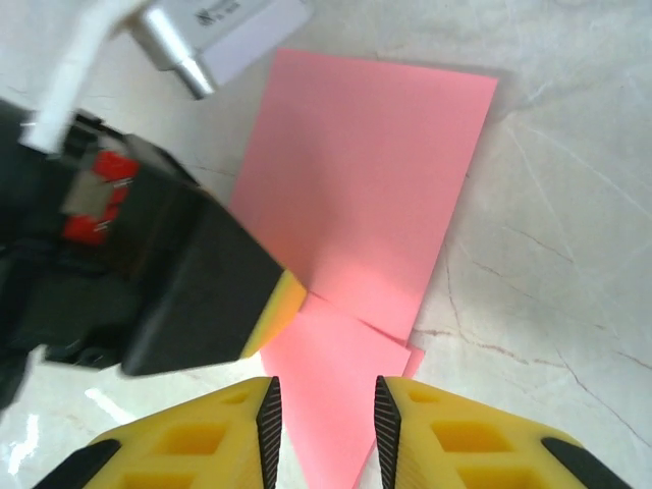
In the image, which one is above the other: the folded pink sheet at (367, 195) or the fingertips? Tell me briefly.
In the image, the folded pink sheet at (367, 195) is above the fingertips.
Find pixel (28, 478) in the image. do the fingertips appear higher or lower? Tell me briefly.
In the image, the fingertips appear higher than pixel (28, 478).
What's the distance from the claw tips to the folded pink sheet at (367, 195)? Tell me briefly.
Looks like 9.0 cm.
